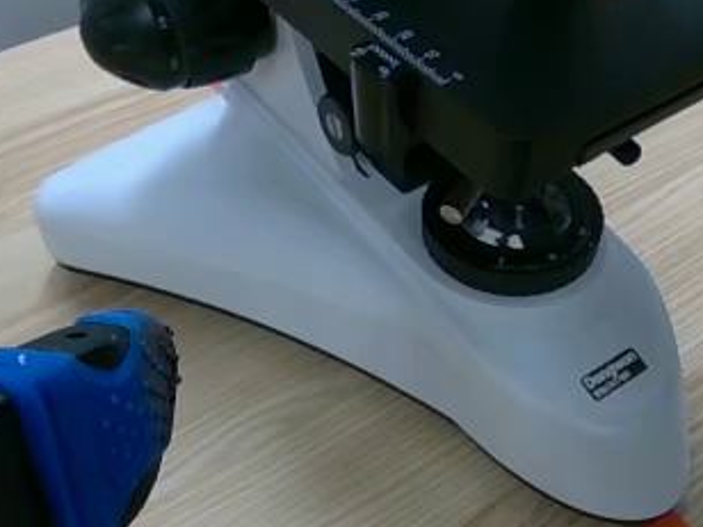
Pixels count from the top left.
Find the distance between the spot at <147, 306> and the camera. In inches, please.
16.0 inches
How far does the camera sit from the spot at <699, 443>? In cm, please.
34.1 centimeters
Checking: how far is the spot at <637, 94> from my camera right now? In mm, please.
201 millimeters
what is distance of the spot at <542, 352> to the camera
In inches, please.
11.8 inches
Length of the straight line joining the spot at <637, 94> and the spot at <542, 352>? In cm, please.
12.0 centimeters
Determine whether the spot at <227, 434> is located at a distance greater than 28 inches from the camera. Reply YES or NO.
NO
